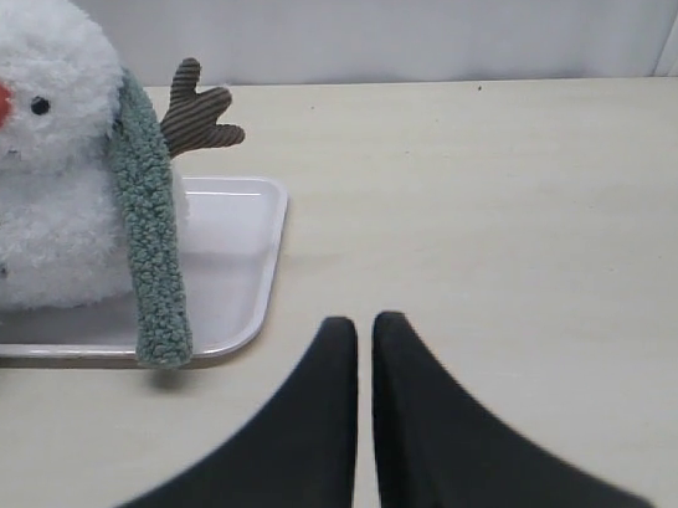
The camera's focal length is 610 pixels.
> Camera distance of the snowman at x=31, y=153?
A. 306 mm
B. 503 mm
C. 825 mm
A.
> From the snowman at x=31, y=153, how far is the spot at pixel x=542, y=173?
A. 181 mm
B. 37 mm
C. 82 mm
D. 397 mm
D.
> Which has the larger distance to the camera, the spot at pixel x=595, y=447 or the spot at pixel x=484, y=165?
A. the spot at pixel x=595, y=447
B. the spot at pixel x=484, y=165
B.
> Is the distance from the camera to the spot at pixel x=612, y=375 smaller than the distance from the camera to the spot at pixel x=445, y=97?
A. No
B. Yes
B.
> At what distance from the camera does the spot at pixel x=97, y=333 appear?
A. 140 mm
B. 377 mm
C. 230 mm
B.
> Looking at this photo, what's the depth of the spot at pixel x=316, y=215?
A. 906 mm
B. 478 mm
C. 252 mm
B.
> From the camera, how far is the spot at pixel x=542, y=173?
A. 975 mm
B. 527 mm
B.
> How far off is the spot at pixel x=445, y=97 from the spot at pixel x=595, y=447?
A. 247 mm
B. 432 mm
B.
